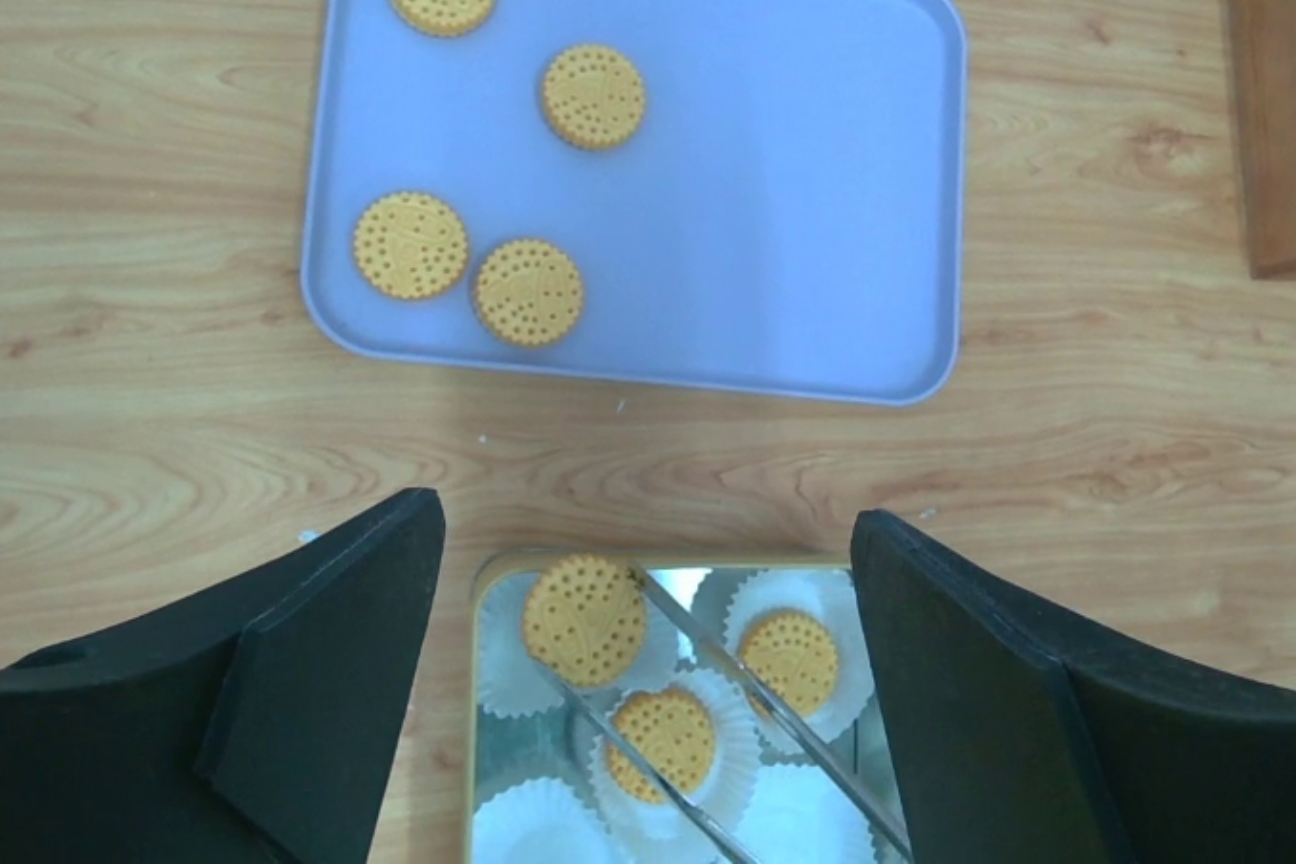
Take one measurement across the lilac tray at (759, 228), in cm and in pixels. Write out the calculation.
True span ≈ 31.2 cm
Edges: (316, 130), (961, 187)
Span in pixels = √((961 − 316)² + (187 − 130)²) = 648 px
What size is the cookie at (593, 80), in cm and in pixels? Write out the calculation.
True span ≈ 4.9 cm
Edges: (593, 44), (593, 148)
Span in pixels = 148 − 44 = 104 px
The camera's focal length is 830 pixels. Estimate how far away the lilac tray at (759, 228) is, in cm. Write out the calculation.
Distance = focal length × true span / span in pixels = 830 × 31.2 / 648 = 40.0 cm
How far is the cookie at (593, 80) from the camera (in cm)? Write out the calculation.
Distance = focal length × true span / span in pixels = 830 × 4.9 / 104 = 39.1 cm
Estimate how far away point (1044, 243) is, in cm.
44.1
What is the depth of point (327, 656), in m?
0.099
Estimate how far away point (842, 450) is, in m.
0.407
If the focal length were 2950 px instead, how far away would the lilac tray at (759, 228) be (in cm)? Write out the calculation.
Distance = focal length × true span / span in pixels = 2950 × 31.2 / 648 = 142.0 cm
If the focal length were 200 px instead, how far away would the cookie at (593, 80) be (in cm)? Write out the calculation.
Distance = focal length × true span / span in pixels = 200 × 4.9 / 104 = 9.4 cm
